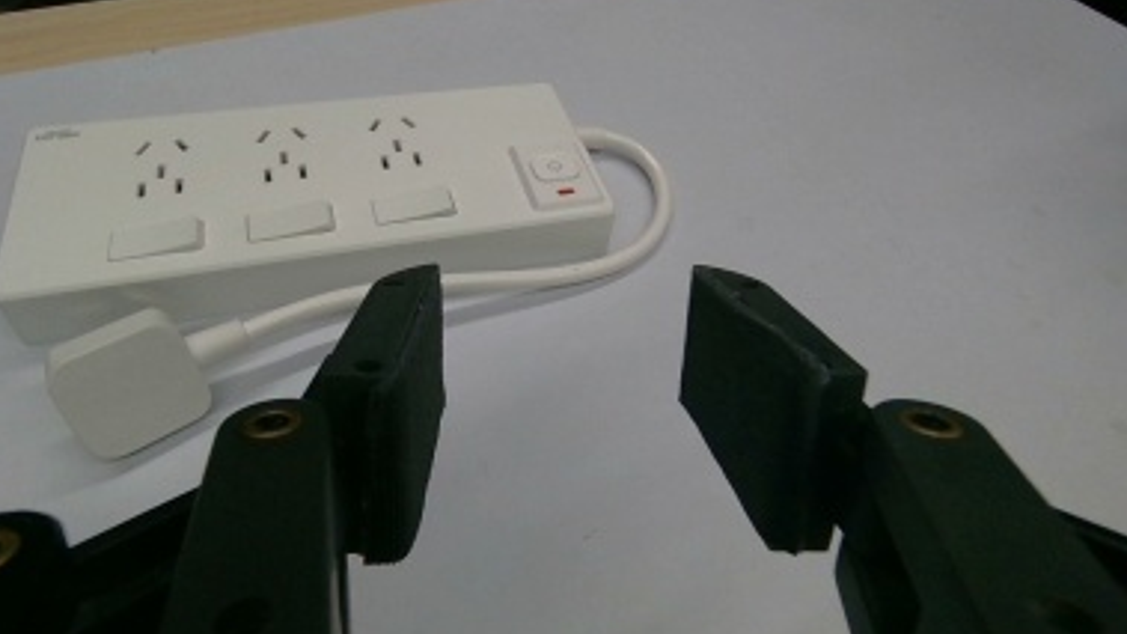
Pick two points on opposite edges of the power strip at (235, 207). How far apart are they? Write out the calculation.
True size ≈ 20.8 cm
Edge pixels: (5, 241), (588, 156)
Size in the image = √((588 − 5)² + (241 − 156)²) = 589 px
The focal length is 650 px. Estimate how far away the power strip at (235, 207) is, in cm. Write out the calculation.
Distance from the camera = focal length × true size ÷ size in the image = 650 × 20.8 ÷ 589 = 23.0 cm
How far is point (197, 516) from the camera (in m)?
0.06
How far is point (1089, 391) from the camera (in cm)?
25.1
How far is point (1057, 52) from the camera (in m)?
0.42
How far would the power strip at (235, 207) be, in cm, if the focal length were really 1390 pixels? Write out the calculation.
Distance from the camera = focal length × true size ÷ size in the image = 1390 × 20.8 ÷ 589 = 49.1 cm
